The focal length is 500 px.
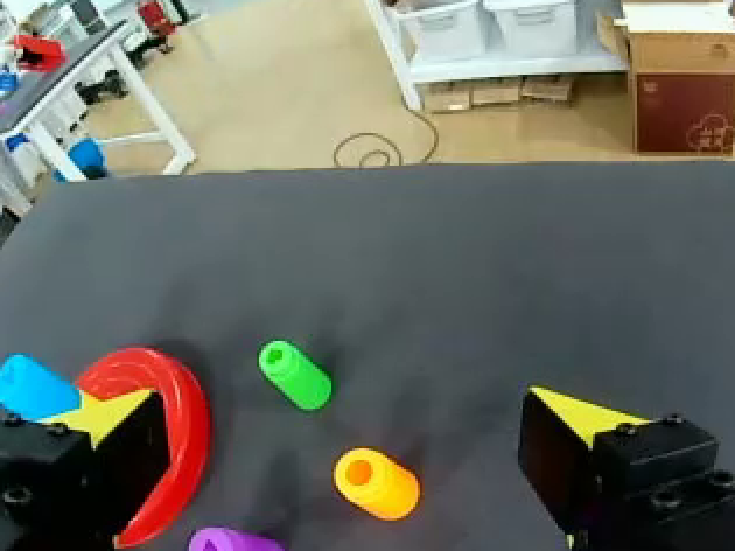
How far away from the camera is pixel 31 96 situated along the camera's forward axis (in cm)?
149.3

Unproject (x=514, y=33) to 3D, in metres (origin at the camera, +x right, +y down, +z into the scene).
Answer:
(0.498, -0.797, 1.458)

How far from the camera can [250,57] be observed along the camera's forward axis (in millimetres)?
2823

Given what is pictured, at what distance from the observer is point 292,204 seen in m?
0.464

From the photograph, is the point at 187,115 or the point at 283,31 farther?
the point at 283,31

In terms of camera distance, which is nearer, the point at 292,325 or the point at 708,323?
the point at 708,323

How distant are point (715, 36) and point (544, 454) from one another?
1.333 m

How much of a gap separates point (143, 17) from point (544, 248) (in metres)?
4.718

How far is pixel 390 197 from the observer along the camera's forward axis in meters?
0.420

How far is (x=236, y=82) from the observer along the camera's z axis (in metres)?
2.647

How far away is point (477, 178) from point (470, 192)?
1.6 cm

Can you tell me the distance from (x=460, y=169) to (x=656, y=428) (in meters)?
0.353

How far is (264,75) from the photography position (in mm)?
2562

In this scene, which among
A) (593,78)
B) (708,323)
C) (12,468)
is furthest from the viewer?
(593,78)

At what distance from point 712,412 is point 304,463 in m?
0.249

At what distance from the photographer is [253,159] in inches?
80.93

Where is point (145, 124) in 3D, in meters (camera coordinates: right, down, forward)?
(-1.400, -0.925, 2.785)

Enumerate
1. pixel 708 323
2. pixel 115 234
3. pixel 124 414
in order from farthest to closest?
1. pixel 115 234
2. pixel 708 323
3. pixel 124 414

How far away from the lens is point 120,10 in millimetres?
4217

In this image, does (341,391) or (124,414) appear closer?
(124,414)

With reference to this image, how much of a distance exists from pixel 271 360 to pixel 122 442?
0.211m

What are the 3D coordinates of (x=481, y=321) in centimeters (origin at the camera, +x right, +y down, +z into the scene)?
(7.5, 3.1, 31.9)

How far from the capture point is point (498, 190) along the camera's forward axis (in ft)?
1.249
